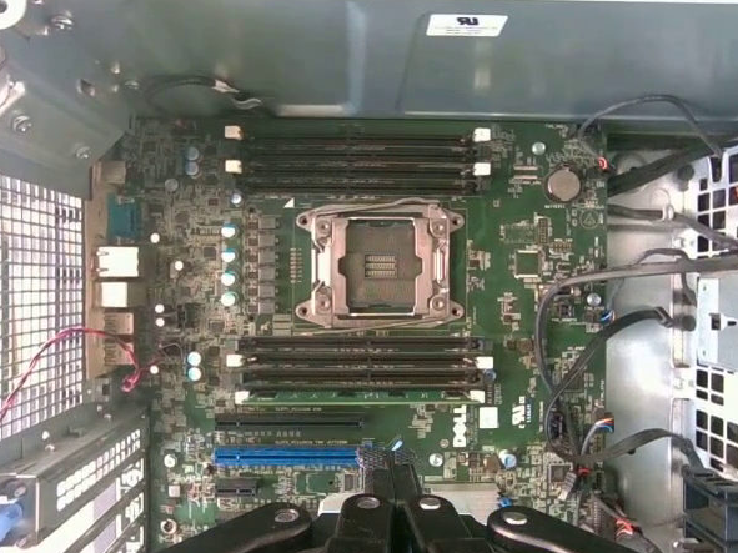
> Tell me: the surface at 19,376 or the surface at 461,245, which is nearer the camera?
the surface at 19,376
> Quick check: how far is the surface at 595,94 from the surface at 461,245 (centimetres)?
11.3 cm
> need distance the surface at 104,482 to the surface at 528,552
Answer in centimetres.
23.6 cm
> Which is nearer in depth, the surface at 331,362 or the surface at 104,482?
the surface at 104,482
